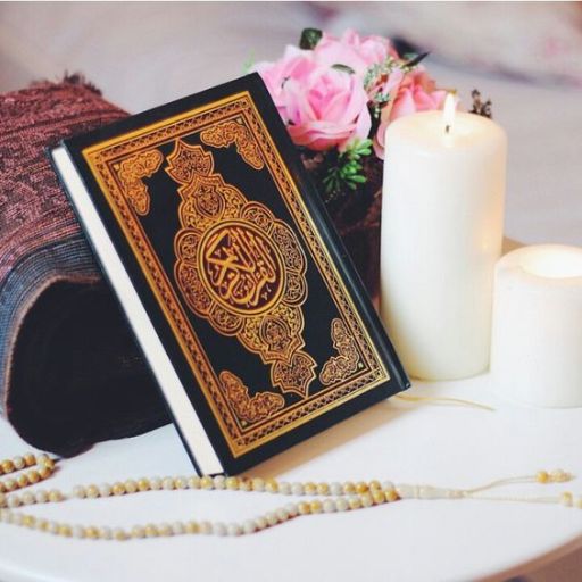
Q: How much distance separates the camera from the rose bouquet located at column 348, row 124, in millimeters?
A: 995 millimeters
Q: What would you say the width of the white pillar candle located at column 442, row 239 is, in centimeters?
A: 6.7 centimeters
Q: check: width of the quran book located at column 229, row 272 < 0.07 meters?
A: Nope
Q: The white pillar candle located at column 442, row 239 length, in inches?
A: 6.0 inches
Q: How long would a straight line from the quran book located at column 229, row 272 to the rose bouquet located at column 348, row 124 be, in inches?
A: 5.8 inches
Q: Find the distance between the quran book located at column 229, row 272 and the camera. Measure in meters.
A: 0.898 meters
